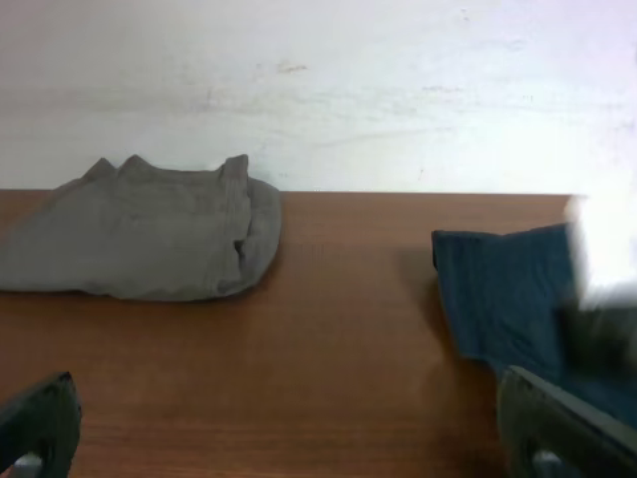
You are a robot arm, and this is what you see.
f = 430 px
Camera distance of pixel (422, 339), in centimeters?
36.5 cm
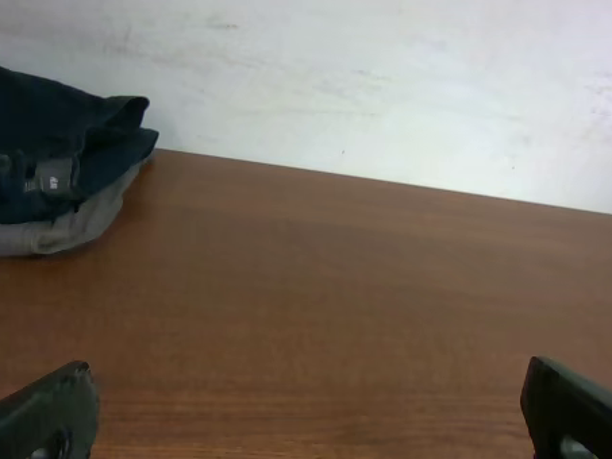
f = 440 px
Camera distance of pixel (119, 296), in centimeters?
34.7 cm
